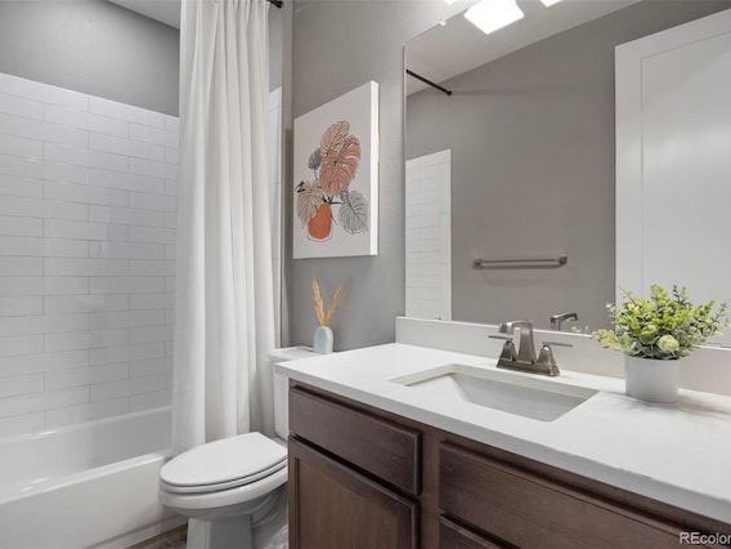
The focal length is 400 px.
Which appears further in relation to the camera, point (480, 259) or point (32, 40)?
point (32, 40)

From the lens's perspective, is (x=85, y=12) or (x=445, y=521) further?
(x=85, y=12)

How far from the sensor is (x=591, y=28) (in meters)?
1.15

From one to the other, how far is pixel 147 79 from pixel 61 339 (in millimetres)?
1655

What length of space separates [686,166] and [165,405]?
109 inches

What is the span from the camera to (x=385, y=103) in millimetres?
1694

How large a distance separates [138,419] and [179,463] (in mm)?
1097

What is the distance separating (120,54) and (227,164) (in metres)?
1.34

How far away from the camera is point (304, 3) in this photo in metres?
2.13

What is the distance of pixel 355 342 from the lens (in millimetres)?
1826

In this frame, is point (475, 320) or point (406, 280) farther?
point (406, 280)

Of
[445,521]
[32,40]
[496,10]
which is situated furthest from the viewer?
[32,40]

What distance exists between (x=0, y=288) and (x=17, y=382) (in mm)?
489

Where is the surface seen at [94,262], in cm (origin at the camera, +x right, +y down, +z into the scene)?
(-156, -7, 225)

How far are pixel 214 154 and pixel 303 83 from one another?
0.69 m

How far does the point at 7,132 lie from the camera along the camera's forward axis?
2.00 meters

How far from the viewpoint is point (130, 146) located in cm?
241

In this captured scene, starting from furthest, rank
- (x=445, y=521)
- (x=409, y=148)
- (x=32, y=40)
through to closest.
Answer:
(x=32, y=40), (x=409, y=148), (x=445, y=521)

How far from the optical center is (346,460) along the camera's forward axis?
39.4 inches

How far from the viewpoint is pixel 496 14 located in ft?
4.41

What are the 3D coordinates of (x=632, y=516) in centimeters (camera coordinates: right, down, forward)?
(37, 34, 58)

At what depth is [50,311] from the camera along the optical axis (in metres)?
2.11

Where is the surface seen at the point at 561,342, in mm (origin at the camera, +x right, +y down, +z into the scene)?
(558, 193, 1167)
